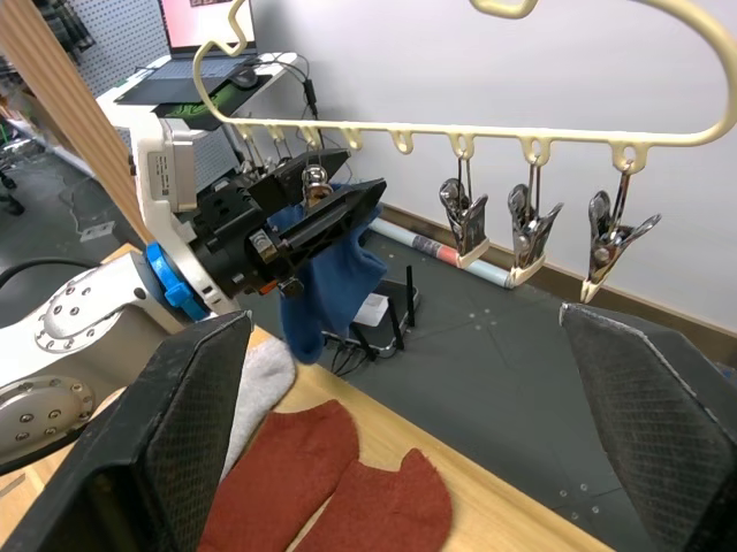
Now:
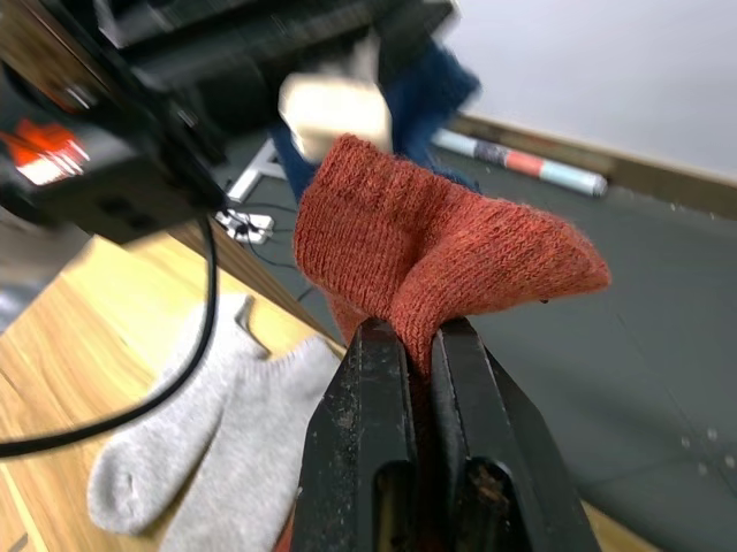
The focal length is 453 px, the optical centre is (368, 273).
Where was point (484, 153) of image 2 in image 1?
[420, 245]
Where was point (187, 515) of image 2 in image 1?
hidden
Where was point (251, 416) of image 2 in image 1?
hidden
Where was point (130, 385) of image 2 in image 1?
hidden
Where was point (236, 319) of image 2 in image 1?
hidden
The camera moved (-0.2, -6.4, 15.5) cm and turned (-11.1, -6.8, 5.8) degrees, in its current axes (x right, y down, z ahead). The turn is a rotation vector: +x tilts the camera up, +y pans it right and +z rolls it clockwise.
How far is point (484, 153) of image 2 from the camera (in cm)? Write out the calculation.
Match in image 1: (420, 245)
Lens distortion: small
Corrected for the turn = (420, 245) rotated by (11.1, 6.8, -5.8) degrees = (470, 145)
Disparity in x = 470 − 484 = -14 px
Pixels from centre = 470 − 368 = 102 px
Depth = (focal length × move right − pixels from centre × move ahead) ÷ disparity = (453 × (-0.2) − 102 × 15.5) ÷ (-14) = (-90.6 − 1581) ÷ (-14) = -1671.6 ÷ (-14) = 119.4 cm
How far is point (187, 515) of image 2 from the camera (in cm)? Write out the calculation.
Match in image 1: hidden, so can't triangulate
Depth by eye ≈ 30.1 cm
